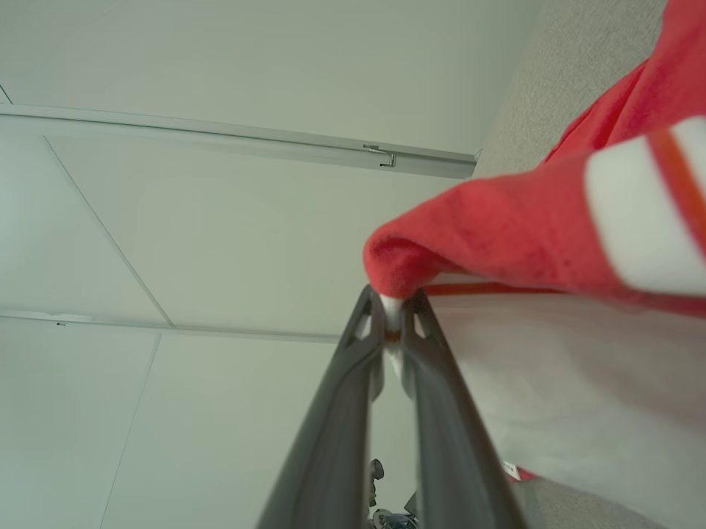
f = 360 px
What distance is the spot at <321, 109> from the camera at? (in inches) 27.7
Please compute the straight-line distance between the spot at <643, 70> and the spot at <359, 79>. (in inches) 22.3
need distance the spot at <321, 109> to the spot at <306, 50>
(in inches) 4.3
The spot at <139, 358> is how far from the camera? (in inches) 53.0
Please determine how far apart the spot at <318, 40> and the spot at <139, 358> are. (in inches) 49.1
I'd like the distance from the camera to the spot at <318, 40>. (in inches) 23.7
